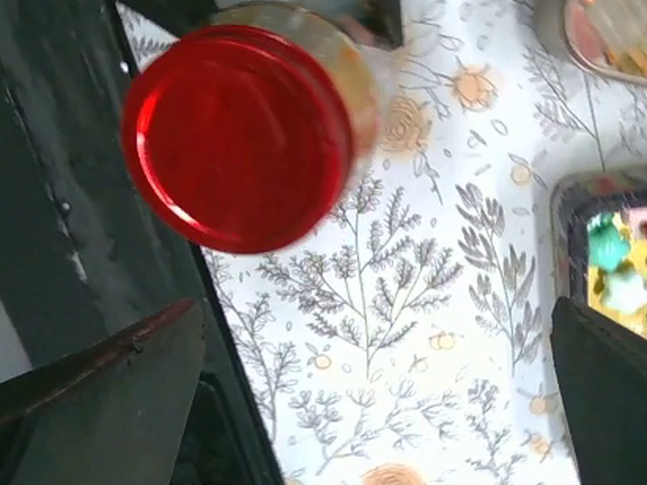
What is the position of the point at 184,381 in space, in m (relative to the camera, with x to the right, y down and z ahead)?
(-0.031, 0.031, 0.142)

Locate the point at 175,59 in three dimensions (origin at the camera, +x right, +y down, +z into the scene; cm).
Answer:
(-3.8, -4.7, 16.3)

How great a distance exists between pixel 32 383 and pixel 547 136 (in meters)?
0.248

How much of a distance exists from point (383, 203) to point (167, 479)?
19.8 cm

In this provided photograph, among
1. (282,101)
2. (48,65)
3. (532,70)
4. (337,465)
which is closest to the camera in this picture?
(282,101)

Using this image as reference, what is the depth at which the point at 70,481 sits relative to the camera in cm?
9.1

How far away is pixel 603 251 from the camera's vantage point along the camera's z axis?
0.918 ft

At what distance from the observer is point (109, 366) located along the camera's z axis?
104mm

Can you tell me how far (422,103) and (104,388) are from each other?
0.722 feet

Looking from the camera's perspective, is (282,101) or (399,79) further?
(399,79)

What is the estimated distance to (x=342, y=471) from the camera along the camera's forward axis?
0.373 metres

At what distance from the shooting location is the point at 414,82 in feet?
0.930

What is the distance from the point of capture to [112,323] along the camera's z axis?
360 millimetres

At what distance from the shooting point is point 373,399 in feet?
1.151

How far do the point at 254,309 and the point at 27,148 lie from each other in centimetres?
14.1

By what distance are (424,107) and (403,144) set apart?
0.020m

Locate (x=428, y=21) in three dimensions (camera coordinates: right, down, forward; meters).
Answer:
(0.047, -0.099, 0.272)

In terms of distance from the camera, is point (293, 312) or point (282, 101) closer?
point (282, 101)

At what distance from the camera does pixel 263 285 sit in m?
0.334

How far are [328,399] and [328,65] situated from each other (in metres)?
0.233

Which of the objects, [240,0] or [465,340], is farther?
[465,340]

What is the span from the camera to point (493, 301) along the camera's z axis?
318 mm

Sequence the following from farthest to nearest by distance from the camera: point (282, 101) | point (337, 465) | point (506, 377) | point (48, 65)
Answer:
1. point (337, 465)
2. point (506, 377)
3. point (48, 65)
4. point (282, 101)
